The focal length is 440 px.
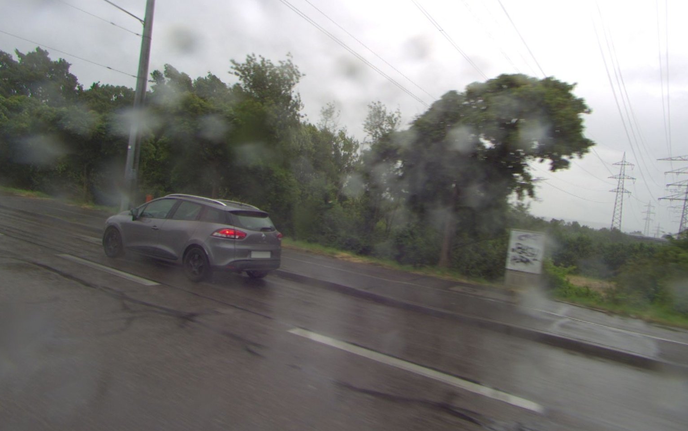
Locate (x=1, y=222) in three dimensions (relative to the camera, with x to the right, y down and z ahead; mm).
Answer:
(-9622, 193, 12751)

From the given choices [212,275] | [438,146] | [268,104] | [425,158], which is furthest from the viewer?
[268,104]

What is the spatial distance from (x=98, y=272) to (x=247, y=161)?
30.3ft

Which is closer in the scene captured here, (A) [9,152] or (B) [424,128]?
(B) [424,128]

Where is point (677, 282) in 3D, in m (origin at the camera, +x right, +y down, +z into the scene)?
(9.94, 1.90, 12.87)

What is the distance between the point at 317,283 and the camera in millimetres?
9160

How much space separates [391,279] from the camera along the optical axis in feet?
33.8

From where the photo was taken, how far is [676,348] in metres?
6.73

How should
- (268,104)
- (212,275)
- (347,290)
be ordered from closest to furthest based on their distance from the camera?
(212,275) < (347,290) < (268,104)

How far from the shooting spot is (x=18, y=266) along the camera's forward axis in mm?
7163

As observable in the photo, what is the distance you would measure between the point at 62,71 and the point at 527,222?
48253mm

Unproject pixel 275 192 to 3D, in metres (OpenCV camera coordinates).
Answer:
(-2.58, -0.84, 16.87)

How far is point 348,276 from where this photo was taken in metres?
10.1

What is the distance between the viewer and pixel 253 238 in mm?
7526

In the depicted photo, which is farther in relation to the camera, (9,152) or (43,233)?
(9,152)

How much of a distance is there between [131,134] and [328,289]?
1459 cm

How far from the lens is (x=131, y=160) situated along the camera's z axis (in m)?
19.3

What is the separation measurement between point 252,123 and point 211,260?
796cm

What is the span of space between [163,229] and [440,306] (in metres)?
5.36

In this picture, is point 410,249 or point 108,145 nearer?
point 410,249

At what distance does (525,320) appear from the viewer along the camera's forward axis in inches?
295

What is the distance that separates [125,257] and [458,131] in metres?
7.38

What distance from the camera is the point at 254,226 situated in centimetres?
763
